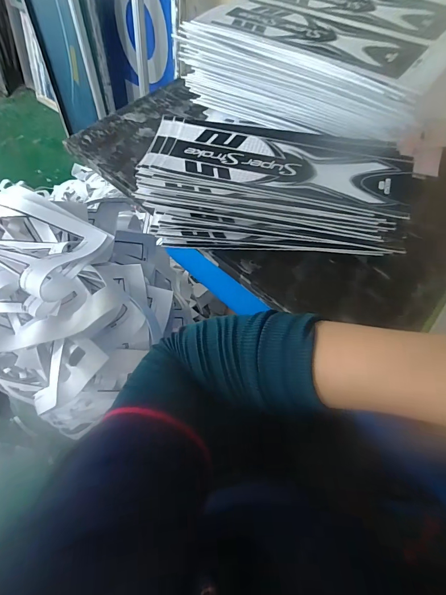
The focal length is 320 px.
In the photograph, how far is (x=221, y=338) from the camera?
253 mm

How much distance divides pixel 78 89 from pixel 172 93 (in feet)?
5.588

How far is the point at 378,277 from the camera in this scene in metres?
0.364

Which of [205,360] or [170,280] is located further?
[170,280]

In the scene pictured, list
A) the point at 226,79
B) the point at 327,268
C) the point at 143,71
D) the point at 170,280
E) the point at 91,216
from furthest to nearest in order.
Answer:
the point at 143,71 > the point at 170,280 > the point at 91,216 > the point at 226,79 > the point at 327,268

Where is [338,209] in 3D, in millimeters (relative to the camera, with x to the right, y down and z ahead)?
(121, -92, 334)

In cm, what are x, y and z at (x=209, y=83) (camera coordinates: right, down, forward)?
(-2.0, -32.5, 48.4)

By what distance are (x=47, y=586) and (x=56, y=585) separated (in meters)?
0.042

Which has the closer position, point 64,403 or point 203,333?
point 203,333

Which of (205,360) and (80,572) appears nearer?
(205,360)

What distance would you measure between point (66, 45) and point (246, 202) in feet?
6.638

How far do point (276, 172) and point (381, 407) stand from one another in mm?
265

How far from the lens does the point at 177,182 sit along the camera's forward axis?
1.179ft

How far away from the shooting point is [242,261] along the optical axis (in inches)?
14.97

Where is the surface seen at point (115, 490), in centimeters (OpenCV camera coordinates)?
(-35.1, 63.0, 104.3)

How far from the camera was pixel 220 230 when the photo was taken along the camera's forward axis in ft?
1.233

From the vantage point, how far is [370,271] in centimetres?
36.9

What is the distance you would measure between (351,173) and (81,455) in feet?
4.083

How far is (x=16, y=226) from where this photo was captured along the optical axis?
0.547 metres

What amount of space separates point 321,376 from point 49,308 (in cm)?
42.0

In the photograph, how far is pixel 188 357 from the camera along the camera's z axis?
26.3 cm

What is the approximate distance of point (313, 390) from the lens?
20.5 cm

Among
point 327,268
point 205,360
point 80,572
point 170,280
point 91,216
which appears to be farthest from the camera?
point 80,572
